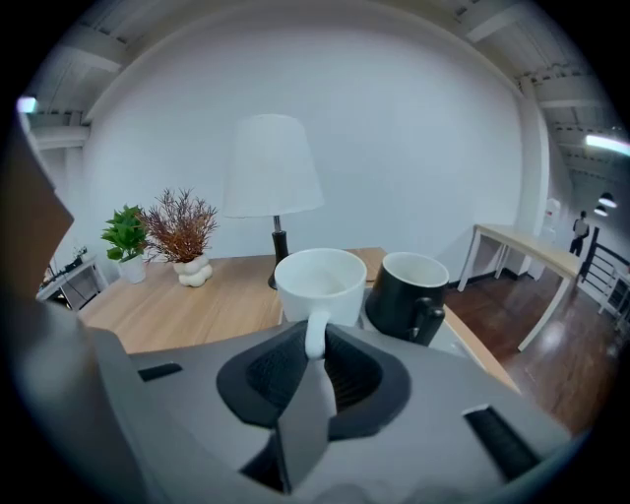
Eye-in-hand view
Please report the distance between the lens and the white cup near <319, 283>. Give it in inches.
5.7 inches from the camera.
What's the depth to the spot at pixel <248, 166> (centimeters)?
It's roughly 20.4 centimeters from the lens.
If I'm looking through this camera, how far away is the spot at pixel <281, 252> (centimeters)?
It's 35.2 centimeters away.
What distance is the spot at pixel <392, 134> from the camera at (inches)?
That's 29.5 inches.
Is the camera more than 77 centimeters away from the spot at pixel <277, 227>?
Nope
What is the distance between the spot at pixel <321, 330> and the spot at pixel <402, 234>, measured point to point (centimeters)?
roughly 112.3 centimeters
